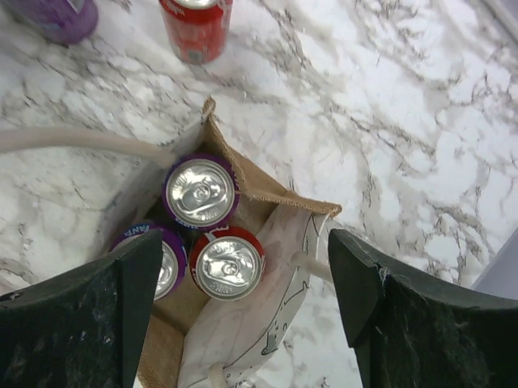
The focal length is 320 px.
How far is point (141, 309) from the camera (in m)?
0.119
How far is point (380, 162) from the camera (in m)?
0.405
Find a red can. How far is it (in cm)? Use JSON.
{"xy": [197, 23], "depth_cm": 26.2}
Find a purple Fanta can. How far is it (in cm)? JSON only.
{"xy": [65, 22], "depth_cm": 29.3}
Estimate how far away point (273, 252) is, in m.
0.308
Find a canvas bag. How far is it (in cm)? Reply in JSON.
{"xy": [198, 335], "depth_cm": 31.7}
